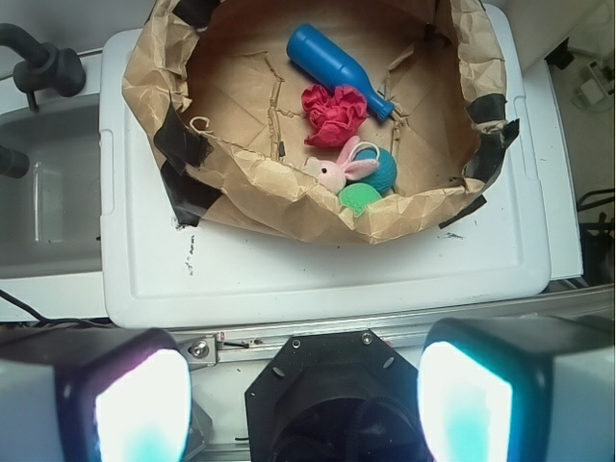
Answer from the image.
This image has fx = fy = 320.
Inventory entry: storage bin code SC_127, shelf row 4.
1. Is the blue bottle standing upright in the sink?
No, it isn't.
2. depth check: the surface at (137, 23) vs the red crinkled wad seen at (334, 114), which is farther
The surface at (137, 23).
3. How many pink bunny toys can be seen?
There is one pink bunny toy.
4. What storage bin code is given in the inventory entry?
The storage bin code is SC_127.
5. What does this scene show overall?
An open, crumpled brown paper container with black patches sits on a white plastic lid, holding a few colourful objects. A grey sink with a dark faucet is on the left, and parts of the gripper with bright glowing areas appear along the bottom edge.
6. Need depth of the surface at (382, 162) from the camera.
25.9 centimeters.
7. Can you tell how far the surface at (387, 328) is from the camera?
29.0 centimeters.
